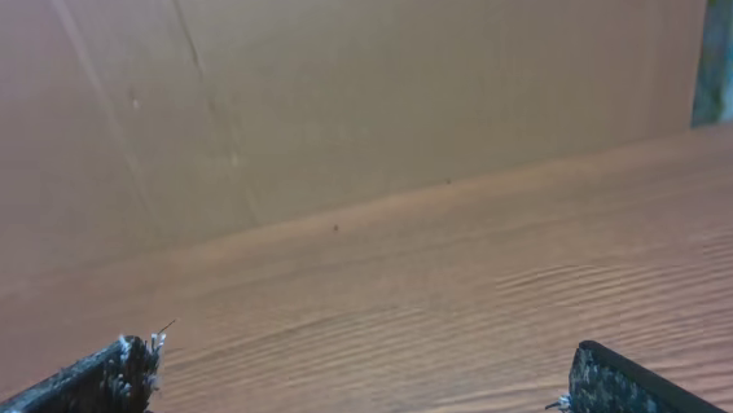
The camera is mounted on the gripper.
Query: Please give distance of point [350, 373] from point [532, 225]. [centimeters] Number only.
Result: 26.3
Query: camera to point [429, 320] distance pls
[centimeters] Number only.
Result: 37.2
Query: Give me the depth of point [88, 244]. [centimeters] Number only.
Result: 65.2
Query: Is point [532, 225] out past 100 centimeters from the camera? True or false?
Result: False.
